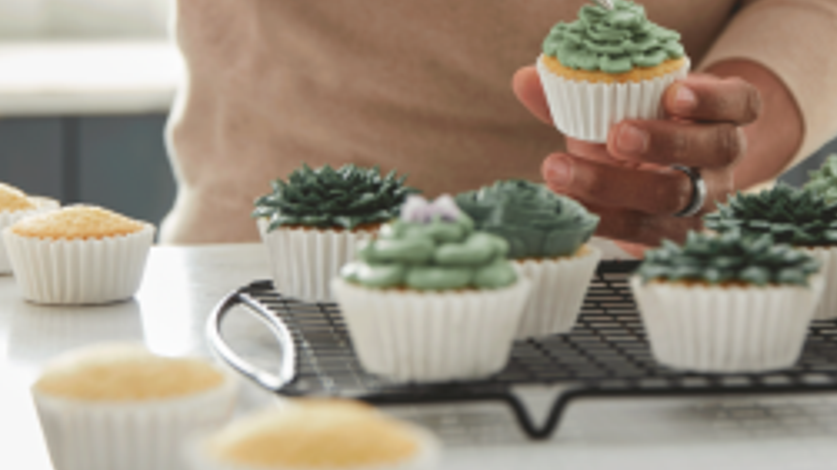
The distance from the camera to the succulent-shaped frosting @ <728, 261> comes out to 936mm.
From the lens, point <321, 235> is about 1030mm away.
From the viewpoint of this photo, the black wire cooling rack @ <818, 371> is 900mm away.
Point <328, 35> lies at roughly 1341mm from the camera.
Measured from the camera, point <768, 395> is 894mm away.
